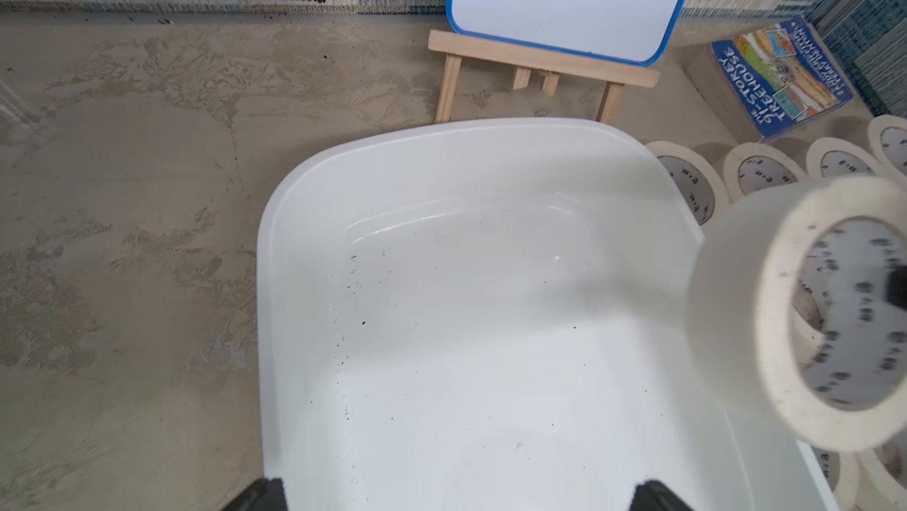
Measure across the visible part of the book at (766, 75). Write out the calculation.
True span ≈ 14.2 cm
Edges: (747, 33), (791, 128)
Span in the image = sqrt((791 - 747)^2 + (128 - 33)^2) = 105 px
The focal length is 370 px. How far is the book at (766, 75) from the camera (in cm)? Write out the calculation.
Distance = focal length * true span / span in the image = 370 * 14.2 / 105 = 50.0 cm
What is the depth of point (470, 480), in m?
0.283
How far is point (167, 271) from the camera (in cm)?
30.4
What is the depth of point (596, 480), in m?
0.298
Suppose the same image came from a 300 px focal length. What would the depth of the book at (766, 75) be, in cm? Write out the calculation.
Distance = focal length * true span / span in the image = 300 * 14.2 / 105 = 40.6 cm
